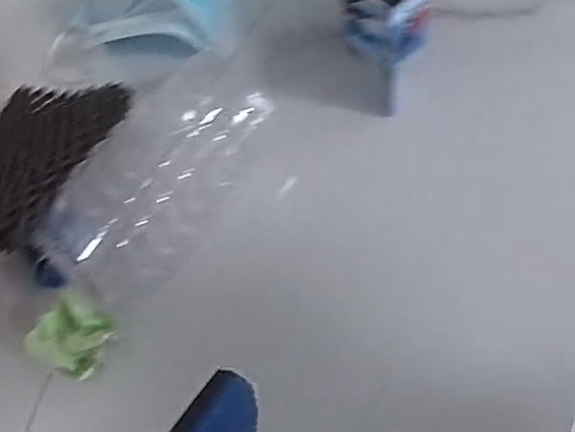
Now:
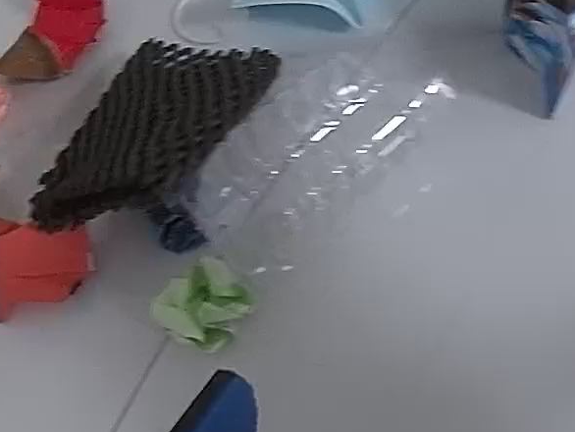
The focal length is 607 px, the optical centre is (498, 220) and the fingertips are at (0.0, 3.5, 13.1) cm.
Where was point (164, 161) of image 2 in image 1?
[16, 207]
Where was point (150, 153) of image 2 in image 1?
[6, 200]
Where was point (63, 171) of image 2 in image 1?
out of view
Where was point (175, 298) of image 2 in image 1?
[46, 333]
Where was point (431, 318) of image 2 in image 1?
[273, 329]
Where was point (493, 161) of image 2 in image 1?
[329, 166]
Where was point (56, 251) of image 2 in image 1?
out of view
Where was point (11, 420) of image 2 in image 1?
out of view
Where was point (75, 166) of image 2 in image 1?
out of view
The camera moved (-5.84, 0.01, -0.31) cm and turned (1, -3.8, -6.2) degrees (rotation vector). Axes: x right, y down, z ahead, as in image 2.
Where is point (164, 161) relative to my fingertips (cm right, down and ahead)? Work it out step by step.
Same point in image 1: (16, 207)
Lens distortion: too large to triangulate
Estimated depth ≈ 21.9 cm
Right of the camera ≈ -13.6 cm
Down from the camera ≈ -2.4 cm
Offset = (right, down, depth) − fingertips = (-13.6, -2.4, 21.9) − (0.0, 3.5, 13.1) = (-13.6, -5.9, 8.8) cm
Between the fingers? no
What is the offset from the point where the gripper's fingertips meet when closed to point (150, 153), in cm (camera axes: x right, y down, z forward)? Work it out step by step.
Same point in image 1: (6, 200)
Lens distortion: too large to triangulate
Estimated depth ≈ 22.1 cm
Right of the camera ≈ -14.4 cm
Down from the camera ≈ -2.8 cm
Offset = (right, down, depth) − fingertips = (-14.4, -2.8, 22.1) − (0.0, 3.5, 13.1) = (-14.4, -6.3, 9.0) cm
Between the fingers? no
